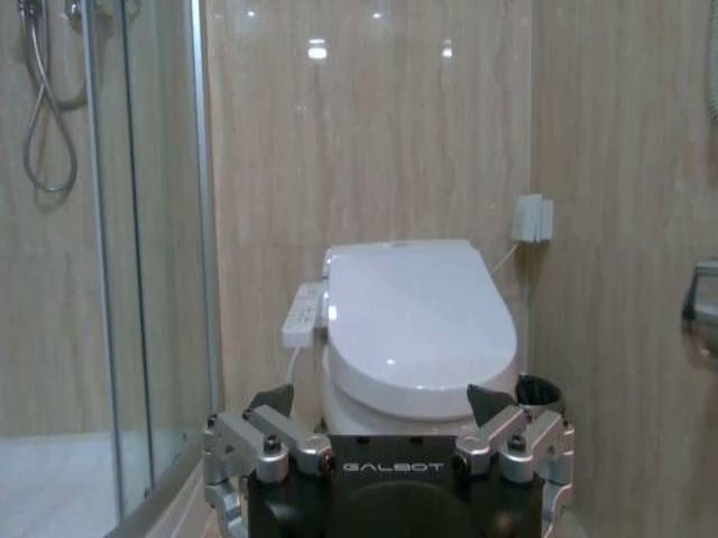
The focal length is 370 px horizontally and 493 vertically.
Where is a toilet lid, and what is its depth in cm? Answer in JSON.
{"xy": [422, 330], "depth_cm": 69.2}
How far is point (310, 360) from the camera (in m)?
1.275
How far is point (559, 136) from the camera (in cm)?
111.4
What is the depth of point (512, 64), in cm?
127.2
